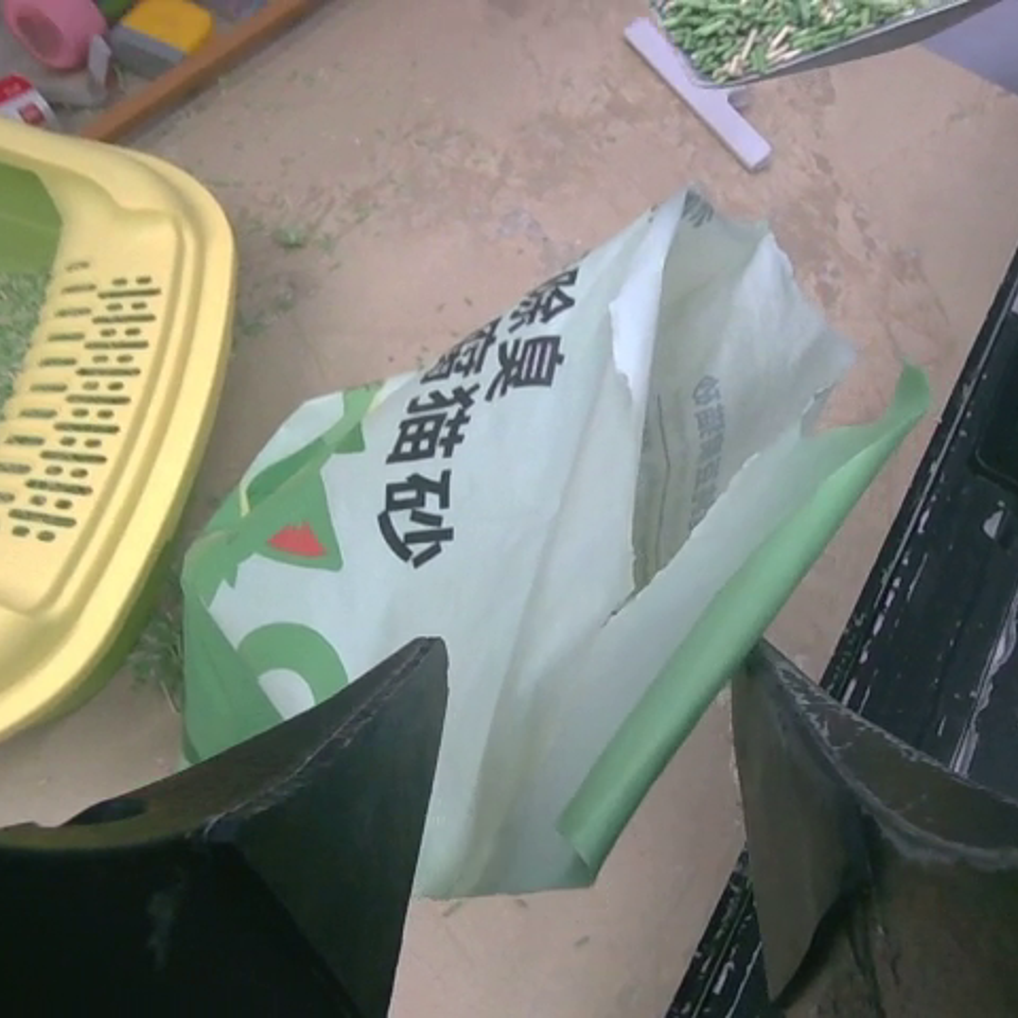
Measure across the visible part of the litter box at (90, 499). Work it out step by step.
True size ≈ 23.3 cm
Edges: (90, 143), (90, 692)
Size in the image = 692 − 143 = 549 px
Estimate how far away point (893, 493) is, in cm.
46.3
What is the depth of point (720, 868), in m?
0.37
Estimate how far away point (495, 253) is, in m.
0.49
